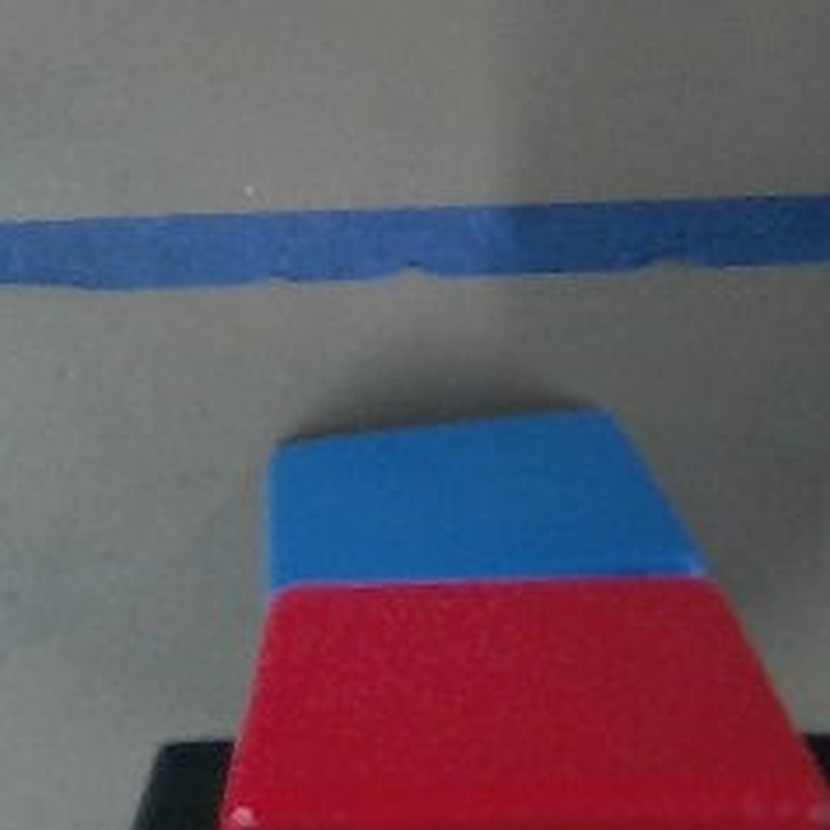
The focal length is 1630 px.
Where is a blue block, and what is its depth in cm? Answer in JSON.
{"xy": [534, 499], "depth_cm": 19.9}
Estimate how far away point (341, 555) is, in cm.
18.8
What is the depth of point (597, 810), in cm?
13.4
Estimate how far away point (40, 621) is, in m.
0.228
